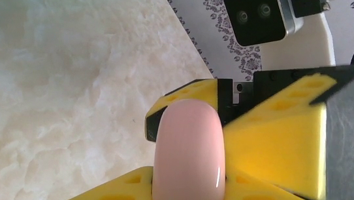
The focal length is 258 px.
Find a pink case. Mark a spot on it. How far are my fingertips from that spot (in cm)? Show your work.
Where the fingertips would meet: pixel (187, 182), depth ≈ 9.4 cm
Pink case: pixel (188, 171), depth ≈ 6.5 cm
Ahead = object depth - fingertip depth = 6.5 - 9.4 = -2.9 cm
Right of the fingertips ≈ 0.0 cm
Down from the fingertips ≈ -1.3 cm
Straight-line distance = sqrt(ahead^2 + right^2 + down^2) = sqrt((-2.9)^2 + 0.0^2 + (-1.3)^2) = 3.2 cm
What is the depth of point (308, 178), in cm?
9.0
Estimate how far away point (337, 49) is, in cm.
55.6
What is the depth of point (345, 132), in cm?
9.8
